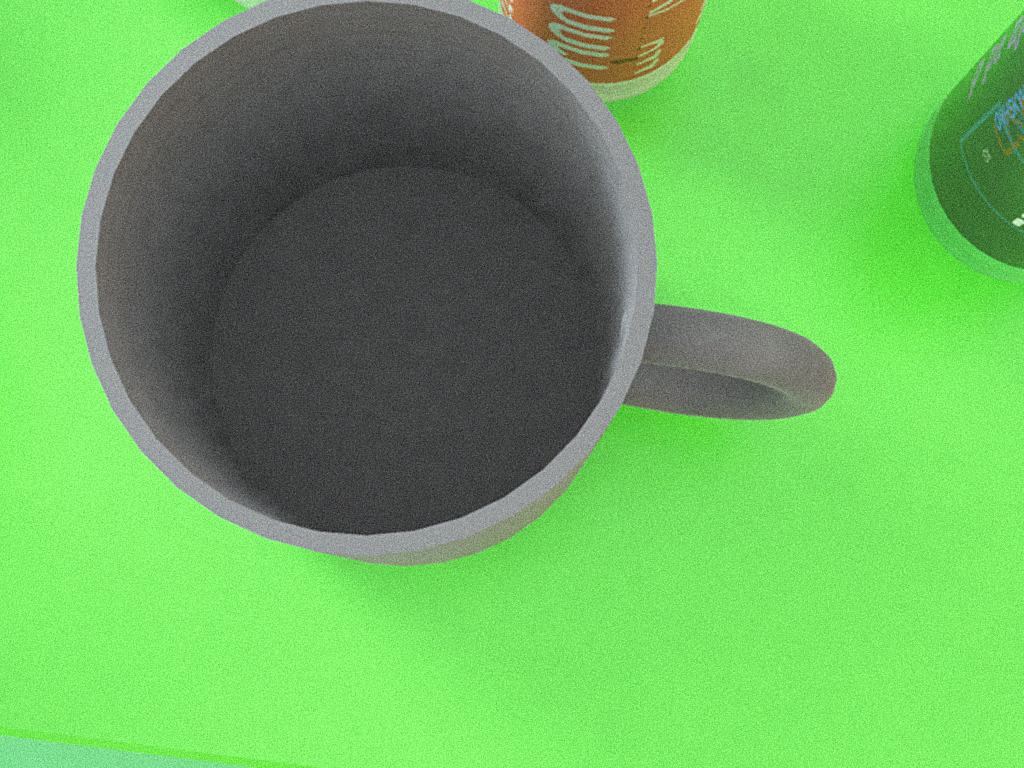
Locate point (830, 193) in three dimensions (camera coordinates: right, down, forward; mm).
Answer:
(69, -41, 394)

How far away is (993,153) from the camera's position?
33.6 centimetres

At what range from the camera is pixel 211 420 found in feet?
1.204

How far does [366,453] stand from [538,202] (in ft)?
0.210

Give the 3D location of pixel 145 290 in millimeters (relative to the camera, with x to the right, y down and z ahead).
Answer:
(-63, -16, 313)

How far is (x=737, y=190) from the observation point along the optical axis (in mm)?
394

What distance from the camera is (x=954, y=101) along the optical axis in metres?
0.363

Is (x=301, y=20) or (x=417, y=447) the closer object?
(x=301, y=20)

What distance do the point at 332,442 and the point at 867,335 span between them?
11.7 centimetres

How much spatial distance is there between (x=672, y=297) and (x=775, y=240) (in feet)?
0.084

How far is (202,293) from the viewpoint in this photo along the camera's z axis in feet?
1.198

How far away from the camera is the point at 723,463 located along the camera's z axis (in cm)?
38.7

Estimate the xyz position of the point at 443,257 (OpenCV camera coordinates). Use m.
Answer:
(-0.015, -0.027, 0.388)

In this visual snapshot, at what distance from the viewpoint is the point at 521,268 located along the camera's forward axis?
0.387m

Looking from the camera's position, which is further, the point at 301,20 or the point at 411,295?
the point at 411,295

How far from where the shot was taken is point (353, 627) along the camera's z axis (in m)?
0.383

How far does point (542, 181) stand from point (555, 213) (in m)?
0.017

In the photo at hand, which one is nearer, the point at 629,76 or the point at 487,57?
the point at 487,57

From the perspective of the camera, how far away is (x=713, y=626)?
38.3cm

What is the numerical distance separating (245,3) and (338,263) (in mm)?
61

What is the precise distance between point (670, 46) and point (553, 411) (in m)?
0.079
